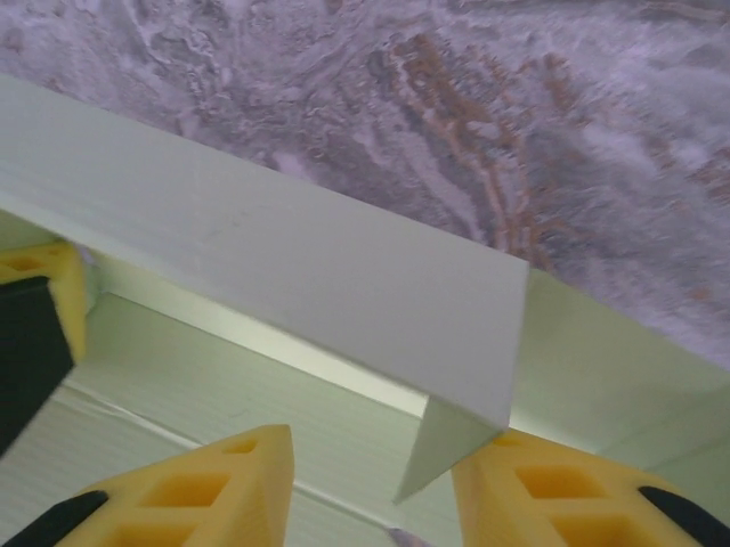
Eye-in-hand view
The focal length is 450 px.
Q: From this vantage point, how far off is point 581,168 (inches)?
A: 8
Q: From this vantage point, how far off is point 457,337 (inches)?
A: 3
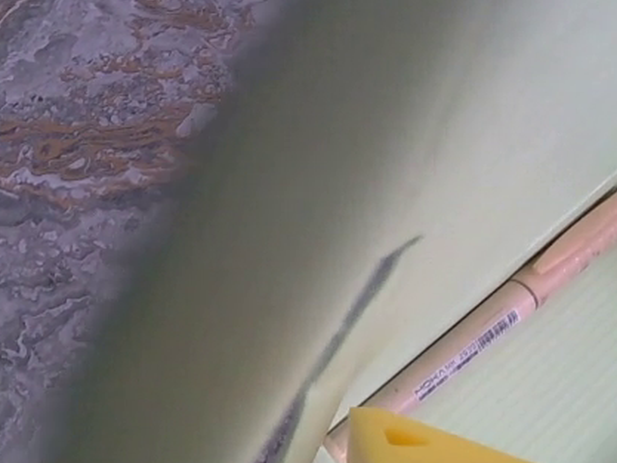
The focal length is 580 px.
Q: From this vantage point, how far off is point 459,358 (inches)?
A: 7
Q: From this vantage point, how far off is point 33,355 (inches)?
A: 6
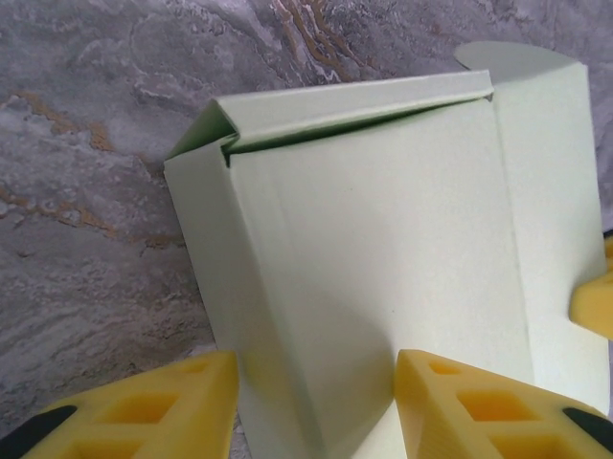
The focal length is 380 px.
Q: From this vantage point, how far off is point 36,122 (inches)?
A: 3
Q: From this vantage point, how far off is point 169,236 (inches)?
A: 4
